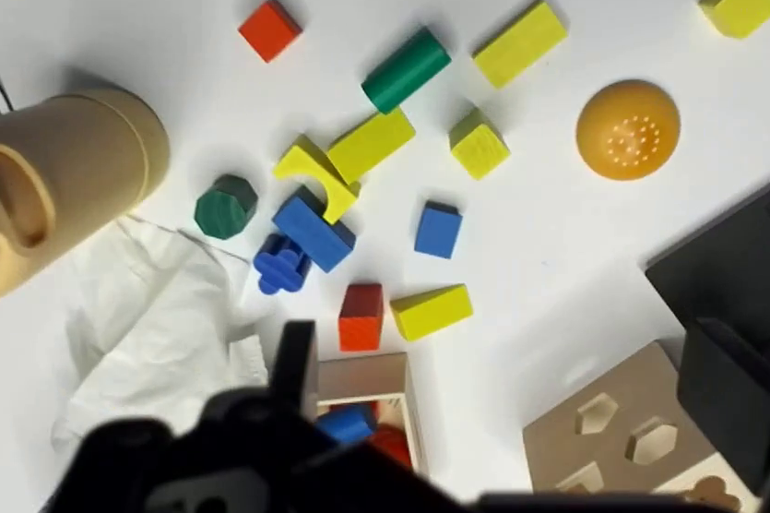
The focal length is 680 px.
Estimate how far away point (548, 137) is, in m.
0.492
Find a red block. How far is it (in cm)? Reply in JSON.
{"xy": [361, 314], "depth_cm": 50.8}
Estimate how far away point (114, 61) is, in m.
0.491
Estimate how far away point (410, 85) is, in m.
0.456
